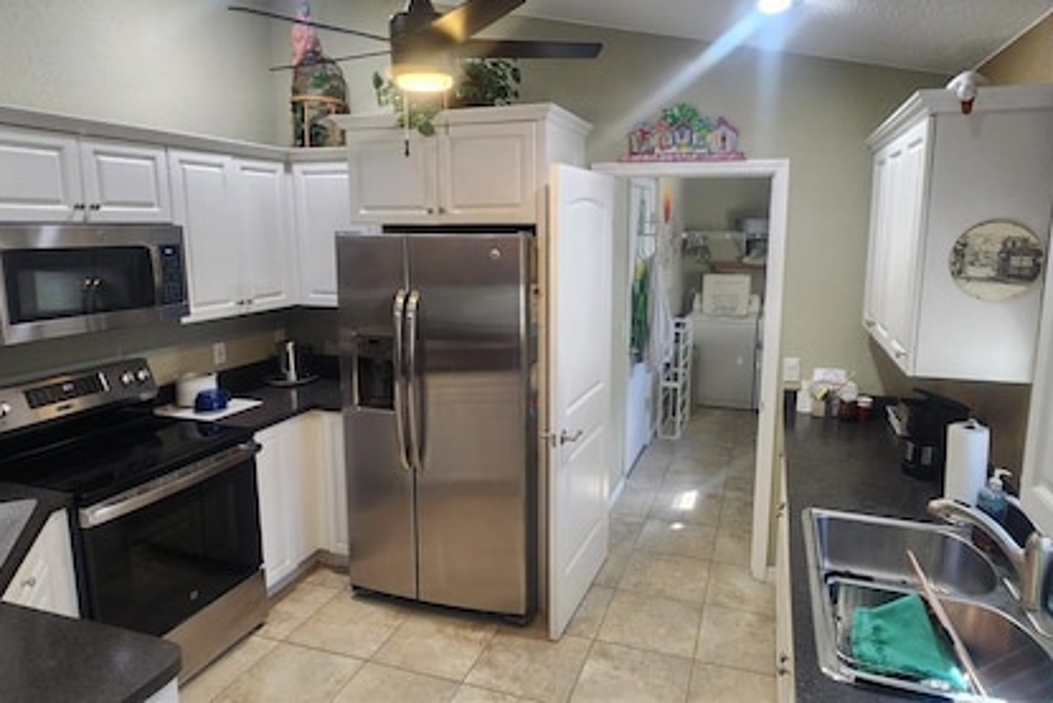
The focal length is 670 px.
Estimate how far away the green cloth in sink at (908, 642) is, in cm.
152.1
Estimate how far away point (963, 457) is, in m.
1.977
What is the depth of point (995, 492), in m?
1.899
